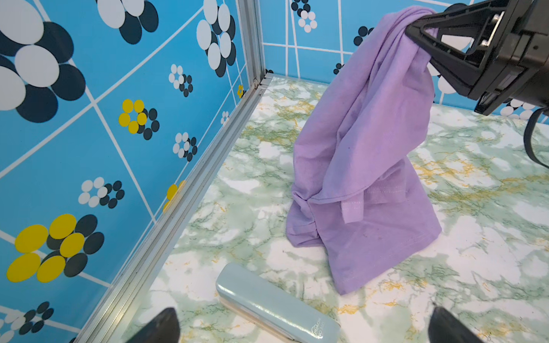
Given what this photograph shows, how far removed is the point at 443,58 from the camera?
21.5 cm

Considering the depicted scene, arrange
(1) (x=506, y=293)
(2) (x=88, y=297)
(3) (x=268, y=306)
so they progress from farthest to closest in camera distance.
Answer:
1. (2) (x=88, y=297)
2. (1) (x=506, y=293)
3. (3) (x=268, y=306)

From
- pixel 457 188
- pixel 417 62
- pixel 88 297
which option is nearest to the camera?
pixel 417 62

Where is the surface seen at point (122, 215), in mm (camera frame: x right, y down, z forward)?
(-220, 61, 399)

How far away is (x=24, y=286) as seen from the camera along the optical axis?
0.980 feet

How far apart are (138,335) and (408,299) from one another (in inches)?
13.36

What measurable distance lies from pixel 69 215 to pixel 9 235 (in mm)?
54

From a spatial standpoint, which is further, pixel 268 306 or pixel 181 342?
pixel 181 342

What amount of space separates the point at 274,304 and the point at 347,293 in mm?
106

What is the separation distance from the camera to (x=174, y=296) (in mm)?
346

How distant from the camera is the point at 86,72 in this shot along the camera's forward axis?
31.0 cm

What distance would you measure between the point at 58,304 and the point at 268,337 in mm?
259

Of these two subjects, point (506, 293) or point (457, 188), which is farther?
point (457, 188)

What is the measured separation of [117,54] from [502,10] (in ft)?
1.328

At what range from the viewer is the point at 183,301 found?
342 millimetres

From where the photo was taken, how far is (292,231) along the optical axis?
1.233 feet

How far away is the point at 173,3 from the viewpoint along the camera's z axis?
0.407 meters

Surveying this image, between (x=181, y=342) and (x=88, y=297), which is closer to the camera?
(x=181, y=342)

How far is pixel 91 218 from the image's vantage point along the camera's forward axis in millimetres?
355

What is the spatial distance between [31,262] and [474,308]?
0.520 meters

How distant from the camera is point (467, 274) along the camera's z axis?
32.5 centimetres

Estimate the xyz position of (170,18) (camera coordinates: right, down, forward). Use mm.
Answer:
(-154, -217, 409)

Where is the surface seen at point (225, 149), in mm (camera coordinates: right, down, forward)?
(-92, -41, 516)
